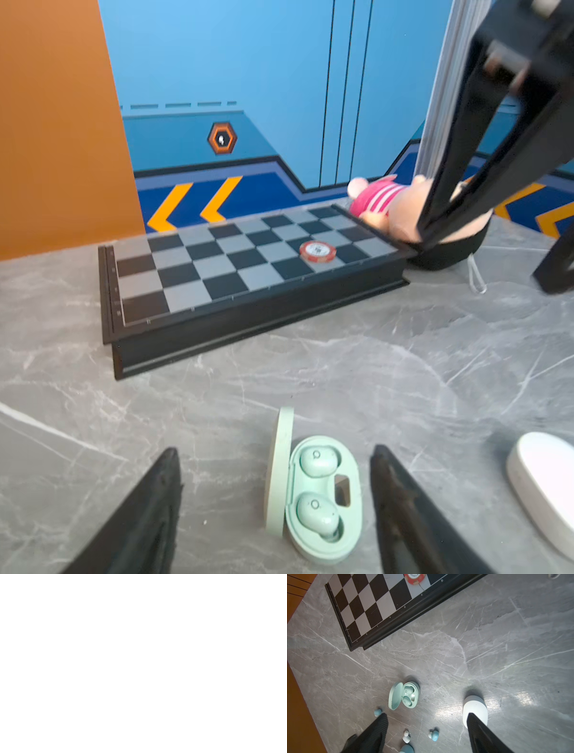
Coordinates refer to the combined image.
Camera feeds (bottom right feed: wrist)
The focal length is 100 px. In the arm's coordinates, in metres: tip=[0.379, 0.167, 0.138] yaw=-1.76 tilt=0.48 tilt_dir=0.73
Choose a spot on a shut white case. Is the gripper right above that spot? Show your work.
Shut white case: pixel (475, 708)
Spot straight below the gripper: (449, 675)
Offset right in the image ≈ 0.050 m
Offset up in the image ≈ -0.042 m
Image right, in the arm's axes = (cos(yaw), sin(yaw)) = (cos(-1.76), sin(-1.76)) = (-0.188, -0.982)
Image up, in the arm's axes = (-sin(yaw), cos(yaw)) = (0.982, -0.188)
Move = offset right · image right + offset up · image up = 0.050 · (-0.188, -0.982) + (-0.042) · (0.982, -0.188) = (-0.051, -0.041) m
New position = tip + move = (0.379, 0.167) + (-0.051, -0.041) = (0.328, 0.126) m
Distance to move = √((-0.051)² + (-0.041)²) = 0.065 m
Lined up (within 0.02 m)? 0.065 ≥ 0.02, so no
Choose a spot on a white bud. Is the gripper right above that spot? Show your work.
White bud: pixel (406, 738)
Spot straight below the gripper: (449, 675)
Offset right in the image ≈ -0.102 m
Offset up in the image ≈ -0.169 m
Image right, in the arm's axes = (cos(yaw), sin(yaw)) = (cos(-1.76), sin(-1.76)) = (-0.188, -0.982)
Image up, in the arm's axes = (-sin(yaw), cos(yaw)) = (0.982, -0.188)
Move = offset right · image right + offset up · image up = -0.102 · (-0.188, -0.982) + (-0.169) · (0.982, -0.188) = (-0.147, 0.132) m
New position = tip + move = (0.379, 0.167) + (-0.147, 0.132) = (0.232, 0.299) m
Distance to move = √((-0.147)² + 0.132²) = 0.198 m
Lined up (within 0.02 m)? 0.198 ≥ 0.02, so no
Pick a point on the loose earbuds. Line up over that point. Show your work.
Loose earbuds: pixel (433, 735)
Spot straight below the gripper: (449, 675)
Offset right in the image ≈ -0.029 m
Offset up in the image ≈ -0.133 m
Image right, in the arm's axes = (cos(yaw), sin(yaw)) = (cos(-1.76), sin(-1.76)) = (-0.188, -0.982)
Image up, in the arm's axes = (-sin(yaw), cos(yaw)) = (0.982, -0.188)
Move = offset right · image right + offset up · image up = -0.029 · (-0.188, -0.982) + (-0.133) · (0.982, -0.188) = (-0.125, 0.053) m
New position = tip + move = (0.379, 0.167) + (-0.125, 0.053) = (0.254, 0.220) m
Distance to move = √((-0.125)² + 0.053²) = 0.136 m
Lined up to begin with (within 0.02 m)? 0.136 ≥ 0.02, so no
